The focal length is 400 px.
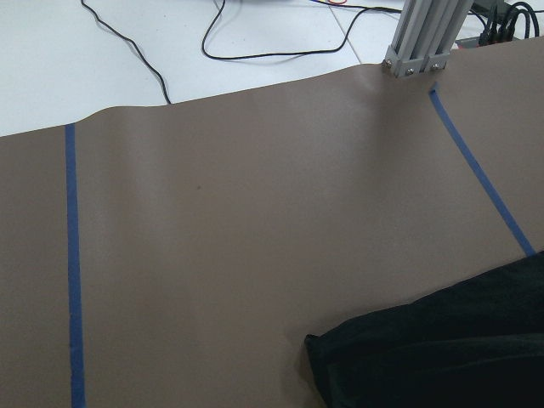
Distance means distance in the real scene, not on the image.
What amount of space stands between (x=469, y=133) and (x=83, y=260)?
1.341ft

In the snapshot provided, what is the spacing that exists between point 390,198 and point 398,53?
0.173 m

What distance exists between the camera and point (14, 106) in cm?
57.1

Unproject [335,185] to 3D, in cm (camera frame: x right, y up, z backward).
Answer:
(6.2, 2.0, -39.2)

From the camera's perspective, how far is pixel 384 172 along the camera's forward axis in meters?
0.401

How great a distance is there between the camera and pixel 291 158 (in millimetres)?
407

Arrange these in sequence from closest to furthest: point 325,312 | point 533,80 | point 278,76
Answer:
point 325,312
point 533,80
point 278,76

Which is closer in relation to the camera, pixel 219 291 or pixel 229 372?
pixel 229 372

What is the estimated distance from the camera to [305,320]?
1.070ft

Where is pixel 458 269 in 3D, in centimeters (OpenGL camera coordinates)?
(16.6, -5.7, -35.2)

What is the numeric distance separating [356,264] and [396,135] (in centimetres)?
15.8

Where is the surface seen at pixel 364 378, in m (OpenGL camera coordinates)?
(0.070, -0.131, -0.301)

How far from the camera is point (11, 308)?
328 mm

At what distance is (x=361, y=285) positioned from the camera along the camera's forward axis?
0.343m

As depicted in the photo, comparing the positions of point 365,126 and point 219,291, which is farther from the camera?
point 365,126

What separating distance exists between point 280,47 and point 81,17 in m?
0.347

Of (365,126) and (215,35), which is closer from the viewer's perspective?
(365,126)

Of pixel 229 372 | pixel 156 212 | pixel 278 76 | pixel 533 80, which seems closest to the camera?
pixel 229 372

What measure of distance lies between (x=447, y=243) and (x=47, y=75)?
0.608 meters

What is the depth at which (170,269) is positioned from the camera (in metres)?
0.345

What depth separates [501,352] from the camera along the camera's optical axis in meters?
0.313

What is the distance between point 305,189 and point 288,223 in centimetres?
4.2

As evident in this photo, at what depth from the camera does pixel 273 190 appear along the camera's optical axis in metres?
0.387
